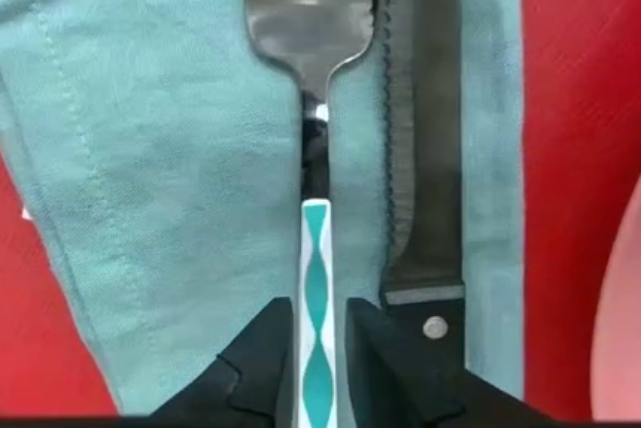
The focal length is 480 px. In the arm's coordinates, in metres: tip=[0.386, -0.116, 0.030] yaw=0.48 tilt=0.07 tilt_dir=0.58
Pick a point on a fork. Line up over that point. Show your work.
Fork: pixel (312, 191)
Where the gripper would land: (317, 298)
Gap right in the picture ≈ -0.002 m
Gap up in the picture ≈ 0.027 m
Picture right, in the arm's axes = (cos(yaw), sin(yaw)) = (cos(0.48), sin(0.48)) = (0.887, 0.462)
Picture up, in the arm's axes = (-sin(yaw), cos(yaw)) = (-0.462, 0.887)
Move = gap right × picture right + gap up × picture up = -0.002 × (0.887, 0.462) + 0.027 × (-0.462, 0.887) = (-0.014, 0.023) m
Target = tip + move = (0.386, -0.116) + (-0.014, 0.023) = (0.372, -0.093) m
Distance to move = √((-0.014)² + 0.023²) = 0.027 m
Lined up before the move (within 0.02 m)? 0.027 ≥ 0.02, so no
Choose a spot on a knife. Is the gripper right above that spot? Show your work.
Knife: pixel (422, 145)
Where the gripper would land: (317, 298)
Gap right in the picture ≈ 0.024 m
Gap up in the picture ≈ 0.037 m
Picture right, in the arm's axes = (cos(yaw), sin(yaw)) = (cos(0.48), sin(0.48)) = (0.887, 0.462)
Picture up, in the arm's axes = (-sin(yaw), cos(yaw)) = (-0.462, 0.887)
Move = gap right × picture right + gap up × picture up = 0.024 × (0.887, 0.462) + 0.037 × (-0.462, 0.887) = (0.004, 0.044) m
Target = tip + move = (0.386, -0.116) + (0.004, 0.044) = (0.390, -0.072) m
Distance to move = √(0.004² + 0.044²) = 0.044 m
Lined up (within 0.02 m)? 0.044 ≥ 0.02, so no
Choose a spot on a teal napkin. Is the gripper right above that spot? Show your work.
Teal napkin: pixel (158, 161)
Where the gripper would land: (317, 298)
Gap right in the picture ≈ -0.037 m
Gap up in the picture ≈ 0.034 m
Picture right, in the arm's axes = (cos(yaw), sin(yaw)) = (cos(0.48), sin(0.48)) = (0.887, 0.462)
Picture up, in the arm's axes = (-sin(yaw), cos(yaw)) = (-0.462, 0.887)
Move = gap right × picture right + gap up × picture up = -0.037 × (0.887, 0.462) + 0.034 × (-0.462, 0.887) = (-0.049, 0.013) m
Target = tip + move = (0.386, -0.116) + (-0.049, 0.013) = (0.337, -0.103) m
Distance to move = √((-0.049)² + 0.013²) = 0.051 m
Lined up (within 0.02 m)? 0.051 ≥ 0.02, so no
